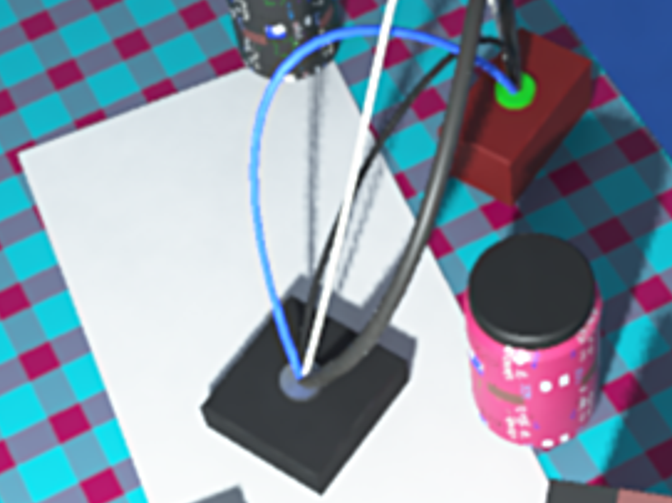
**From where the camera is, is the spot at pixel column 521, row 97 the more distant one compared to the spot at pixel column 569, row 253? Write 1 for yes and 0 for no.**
1

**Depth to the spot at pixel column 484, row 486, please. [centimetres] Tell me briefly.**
Roughly 116.4 cm from the viewpoint.

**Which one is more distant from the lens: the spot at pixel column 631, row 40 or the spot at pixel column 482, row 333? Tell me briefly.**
Probably the spot at pixel column 631, row 40.

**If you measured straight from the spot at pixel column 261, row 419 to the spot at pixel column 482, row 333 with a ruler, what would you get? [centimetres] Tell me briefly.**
About 17.0 cm, straight-line.

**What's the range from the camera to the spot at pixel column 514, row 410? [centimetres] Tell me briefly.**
113.0 cm, roughly.

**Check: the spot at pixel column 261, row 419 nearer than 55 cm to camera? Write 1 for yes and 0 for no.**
0

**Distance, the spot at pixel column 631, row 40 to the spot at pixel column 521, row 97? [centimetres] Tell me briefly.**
Close to 104.2 cm.

